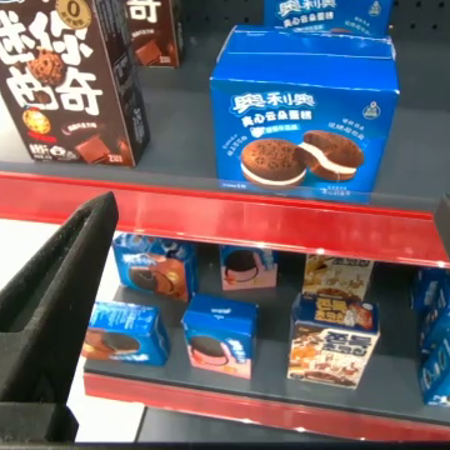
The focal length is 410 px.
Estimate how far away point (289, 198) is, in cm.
30.1
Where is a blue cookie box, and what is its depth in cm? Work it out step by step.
Pixel: (291, 86)
Endpoints: (213, 105), (391, 121)
Apparent size = sqrt((391 - 213)^2 + (121 - 105)^2) = 179 px
Real size ≈ 11.1 cm
Distance from the camera = focal length * real size / apparent size = 410 * 11.1 / 179 = 25.4 cm
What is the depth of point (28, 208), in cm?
35.1
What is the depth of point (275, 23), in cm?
37.1
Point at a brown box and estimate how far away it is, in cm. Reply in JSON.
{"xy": [53, 43], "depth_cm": 27.3}
